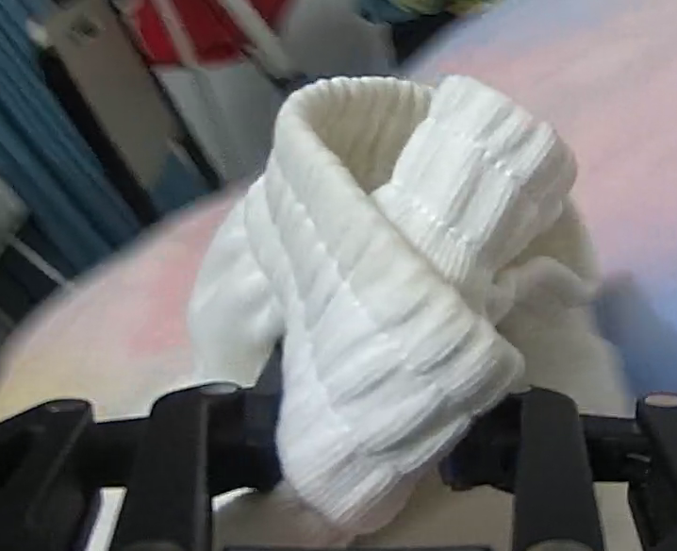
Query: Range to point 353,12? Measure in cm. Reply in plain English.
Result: Looking through the camera, point 353,12 is about 182 cm away.
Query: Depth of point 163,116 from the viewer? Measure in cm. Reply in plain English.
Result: The range from the camera to point 163,116 is 145 cm.
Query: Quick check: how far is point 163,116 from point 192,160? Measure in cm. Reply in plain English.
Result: The estimated distance from point 192,160 to point 163,116 is 14 cm.
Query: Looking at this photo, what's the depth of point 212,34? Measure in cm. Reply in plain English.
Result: From the lens, point 212,34 is about 144 cm away.
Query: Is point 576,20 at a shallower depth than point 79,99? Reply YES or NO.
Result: YES.
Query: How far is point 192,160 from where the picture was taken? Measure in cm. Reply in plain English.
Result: The image puts point 192,160 at a depth of 156 cm.
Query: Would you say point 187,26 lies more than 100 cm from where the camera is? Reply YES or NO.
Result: YES.
